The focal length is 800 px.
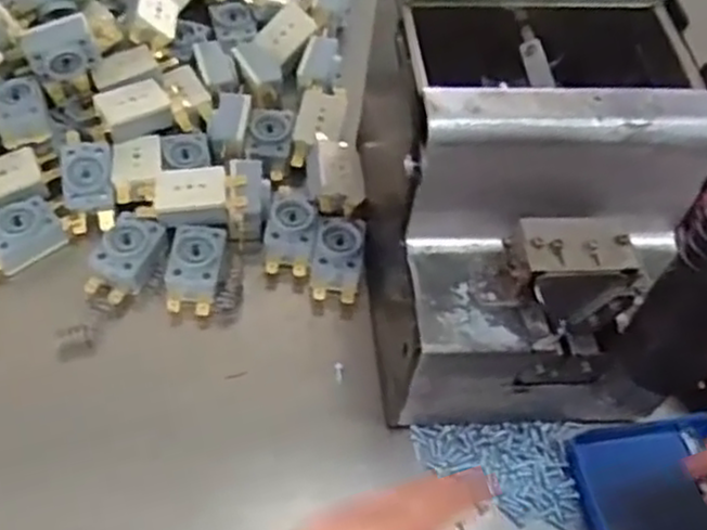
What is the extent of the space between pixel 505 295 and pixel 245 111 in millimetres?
206

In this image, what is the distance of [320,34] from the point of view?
1.673 feet

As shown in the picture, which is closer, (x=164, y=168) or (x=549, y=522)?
(x=549, y=522)

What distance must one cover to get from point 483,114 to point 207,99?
0.716 ft

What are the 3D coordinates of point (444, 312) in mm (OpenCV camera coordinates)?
(36, 19, 327)

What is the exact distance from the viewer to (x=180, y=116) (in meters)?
0.460

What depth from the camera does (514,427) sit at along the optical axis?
38.5 cm

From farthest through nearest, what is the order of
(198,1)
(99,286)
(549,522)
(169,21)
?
1. (198,1)
2. (169,21)
3. (99,286)
4. (549,522)

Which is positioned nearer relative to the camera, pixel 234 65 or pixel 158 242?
pixel 158 242

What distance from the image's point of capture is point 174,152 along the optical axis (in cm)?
44.4

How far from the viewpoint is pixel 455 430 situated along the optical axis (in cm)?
38.2

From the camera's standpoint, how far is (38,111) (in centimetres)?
42.6

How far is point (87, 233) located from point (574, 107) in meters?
0.264

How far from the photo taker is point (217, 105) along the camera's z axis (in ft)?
1.528

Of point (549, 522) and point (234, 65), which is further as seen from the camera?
point (234, 65)

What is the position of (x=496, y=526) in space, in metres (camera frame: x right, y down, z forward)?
(0.062, 0.114, 0.359)

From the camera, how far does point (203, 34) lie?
0.501 metres

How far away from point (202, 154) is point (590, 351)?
0.235 meters

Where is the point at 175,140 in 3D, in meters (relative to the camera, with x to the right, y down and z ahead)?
(-0.103, -0.072, 0.449)

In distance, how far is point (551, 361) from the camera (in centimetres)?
33.4

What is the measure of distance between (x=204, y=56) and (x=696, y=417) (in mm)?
335

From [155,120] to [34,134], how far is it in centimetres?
6.7

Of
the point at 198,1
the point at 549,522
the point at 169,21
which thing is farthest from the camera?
the point at 198,1
